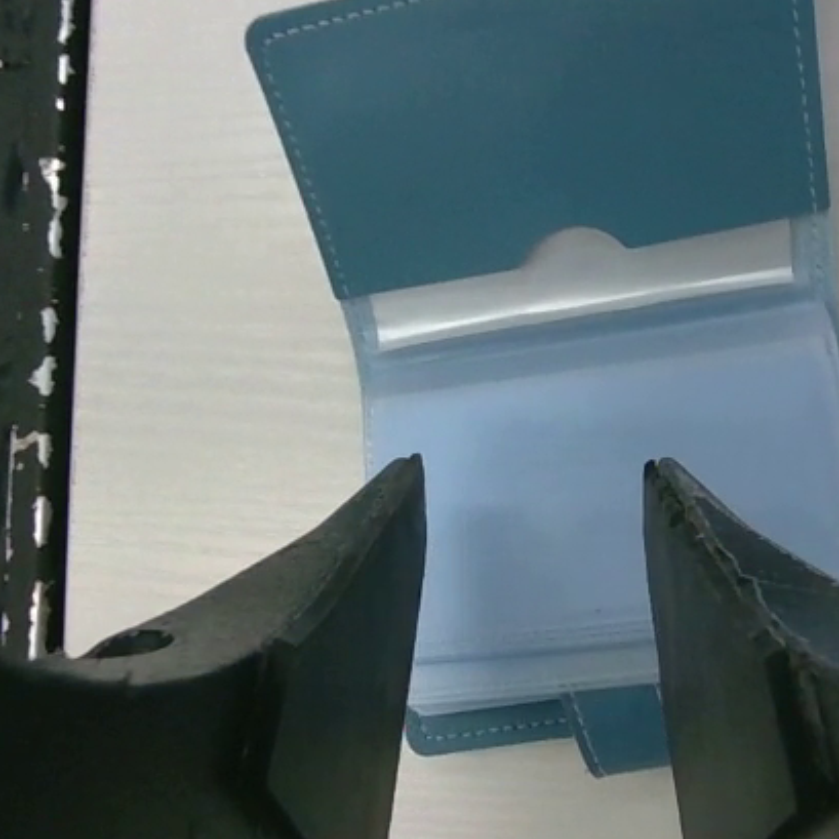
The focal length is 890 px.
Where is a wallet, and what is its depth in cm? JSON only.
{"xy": [548, 109], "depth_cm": 16.7}
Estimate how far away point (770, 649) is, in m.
0.07
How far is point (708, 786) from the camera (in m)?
0.09
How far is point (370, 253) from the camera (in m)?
0.18
